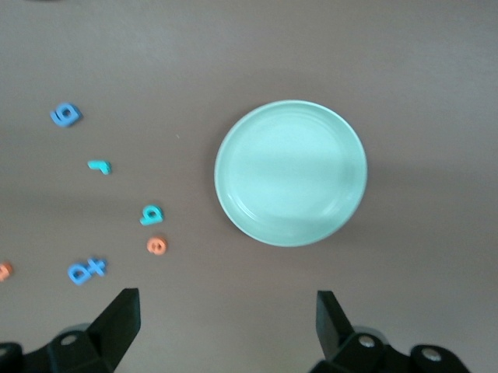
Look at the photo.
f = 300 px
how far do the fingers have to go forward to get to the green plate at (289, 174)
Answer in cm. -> roughly 25.8 centimeters
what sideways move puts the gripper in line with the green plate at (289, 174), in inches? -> right 2.6 inches
